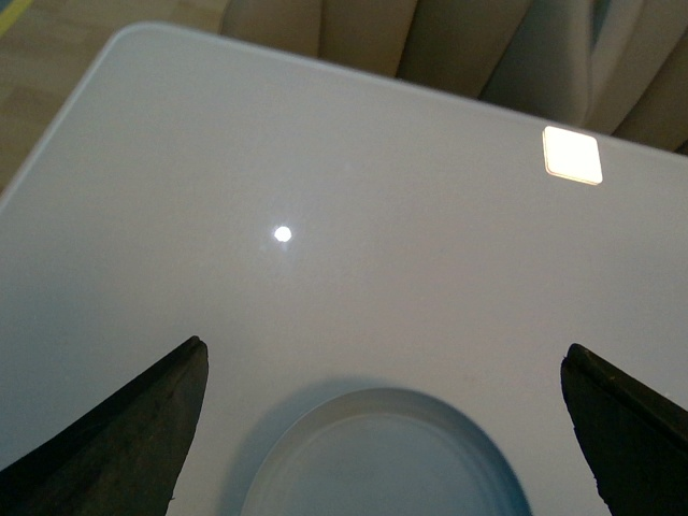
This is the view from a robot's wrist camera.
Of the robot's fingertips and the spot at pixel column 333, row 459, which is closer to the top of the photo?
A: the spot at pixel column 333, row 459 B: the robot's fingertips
B
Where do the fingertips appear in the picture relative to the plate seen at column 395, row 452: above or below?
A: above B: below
A
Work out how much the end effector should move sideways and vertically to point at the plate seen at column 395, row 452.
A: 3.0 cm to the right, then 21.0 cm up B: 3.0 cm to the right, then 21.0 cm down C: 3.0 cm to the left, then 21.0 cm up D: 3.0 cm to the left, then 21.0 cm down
B
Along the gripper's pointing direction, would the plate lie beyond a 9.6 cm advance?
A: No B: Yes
B
